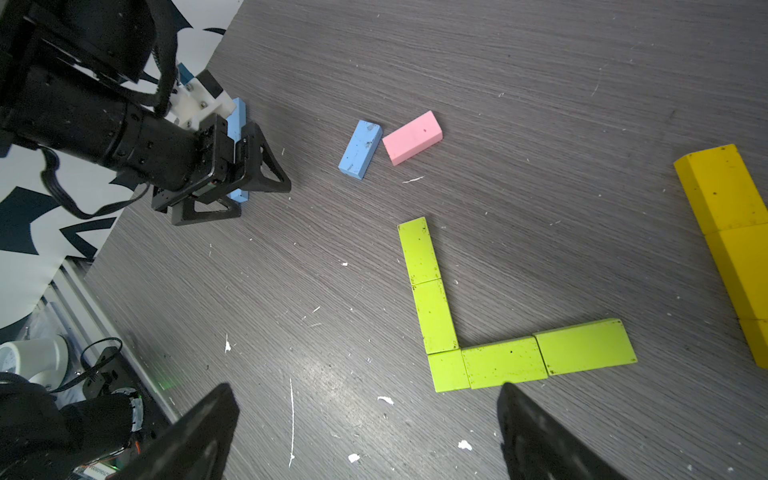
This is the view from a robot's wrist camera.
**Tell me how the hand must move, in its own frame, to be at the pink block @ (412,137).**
1.6 inches to the right; 2.0 inches up; 9.8 inches forward

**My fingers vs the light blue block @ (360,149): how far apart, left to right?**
0.7 inches to the left

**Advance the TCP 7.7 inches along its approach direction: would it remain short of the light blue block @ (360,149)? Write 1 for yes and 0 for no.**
1

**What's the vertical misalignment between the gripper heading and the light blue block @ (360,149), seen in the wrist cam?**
1.5 inches up

